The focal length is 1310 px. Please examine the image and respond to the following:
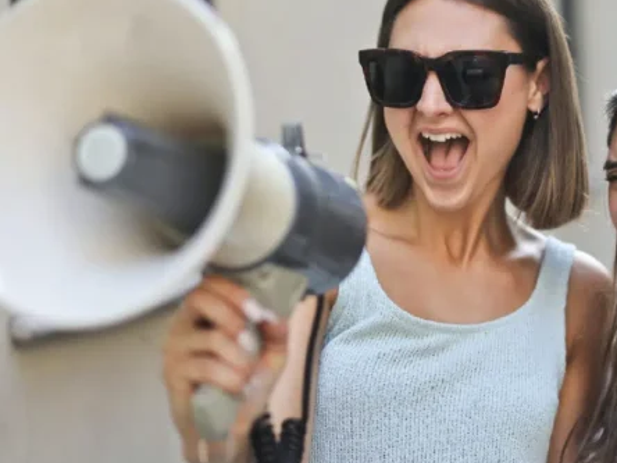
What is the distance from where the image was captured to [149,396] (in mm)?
3709

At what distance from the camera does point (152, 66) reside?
143 centimetres

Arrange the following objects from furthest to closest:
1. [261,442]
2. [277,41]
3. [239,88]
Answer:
[277,41] → [261,442] → [239,88]

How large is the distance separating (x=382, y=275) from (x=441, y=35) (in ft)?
1.46

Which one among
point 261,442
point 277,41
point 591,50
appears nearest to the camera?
point 261,442

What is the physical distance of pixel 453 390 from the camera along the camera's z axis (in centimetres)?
225

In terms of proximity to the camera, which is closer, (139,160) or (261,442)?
(139,160)

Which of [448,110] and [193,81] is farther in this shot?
[448,110]

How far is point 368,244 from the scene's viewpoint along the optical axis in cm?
243

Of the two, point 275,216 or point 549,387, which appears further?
point 549,387

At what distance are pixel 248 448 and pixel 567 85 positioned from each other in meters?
1.12

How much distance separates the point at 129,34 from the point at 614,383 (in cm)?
135

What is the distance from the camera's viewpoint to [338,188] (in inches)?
63.0

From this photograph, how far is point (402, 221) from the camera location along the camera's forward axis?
2.53m

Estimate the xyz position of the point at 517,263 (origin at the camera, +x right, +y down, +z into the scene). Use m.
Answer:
(0.41, 0.06, 2.52)

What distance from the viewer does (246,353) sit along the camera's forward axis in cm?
145

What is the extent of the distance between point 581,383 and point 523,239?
0.34 metres

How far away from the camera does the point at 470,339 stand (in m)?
2.30

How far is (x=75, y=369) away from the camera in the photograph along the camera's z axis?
3.40 meters

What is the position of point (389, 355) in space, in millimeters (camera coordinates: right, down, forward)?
(140, 213, 2246)

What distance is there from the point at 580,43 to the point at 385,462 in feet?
23.3

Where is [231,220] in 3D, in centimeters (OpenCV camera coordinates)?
(-7, -1, 127)

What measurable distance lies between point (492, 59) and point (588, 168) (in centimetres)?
46
